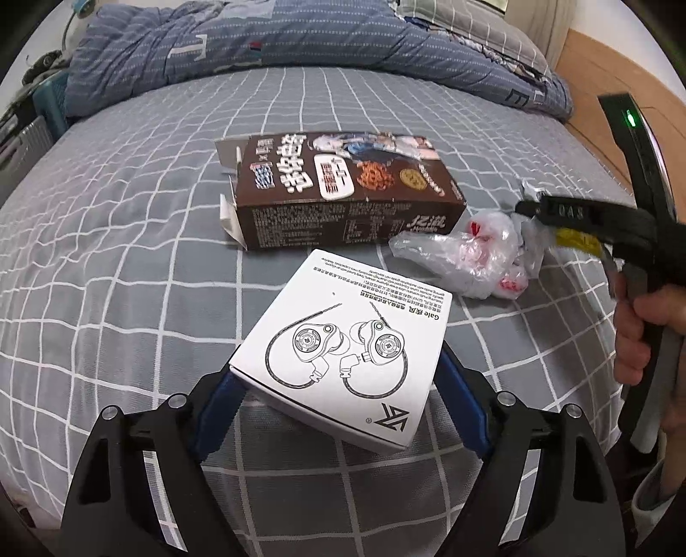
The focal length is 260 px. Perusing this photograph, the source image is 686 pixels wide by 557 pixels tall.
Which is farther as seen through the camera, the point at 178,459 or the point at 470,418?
the point at 470,418

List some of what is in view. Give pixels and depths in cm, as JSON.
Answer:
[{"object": "checked bedsheet", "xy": [128, 256], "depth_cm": 15.3}, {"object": "brown snack box", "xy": [343, 188], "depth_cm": 14.7}]

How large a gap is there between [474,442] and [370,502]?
0.222ft

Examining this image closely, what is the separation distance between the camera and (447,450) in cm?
10.9

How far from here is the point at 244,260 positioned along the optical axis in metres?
0.17

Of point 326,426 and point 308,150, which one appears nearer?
point 326,426

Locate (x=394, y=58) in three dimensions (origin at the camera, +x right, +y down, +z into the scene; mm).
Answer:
(157, -653, 553)

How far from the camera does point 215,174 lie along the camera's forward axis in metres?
0.21

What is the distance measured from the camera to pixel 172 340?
0.13 metres

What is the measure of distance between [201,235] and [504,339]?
22.6cm

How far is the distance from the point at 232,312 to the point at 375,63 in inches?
31.79

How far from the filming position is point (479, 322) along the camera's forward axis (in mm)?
157

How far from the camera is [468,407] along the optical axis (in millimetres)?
72

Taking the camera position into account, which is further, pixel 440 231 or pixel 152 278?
pixel 440 231

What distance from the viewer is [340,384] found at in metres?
0.08

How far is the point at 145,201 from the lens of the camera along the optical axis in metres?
0.19

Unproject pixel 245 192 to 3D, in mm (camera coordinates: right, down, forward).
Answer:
(-55, -51, 139)

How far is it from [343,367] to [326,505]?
0.245 feet
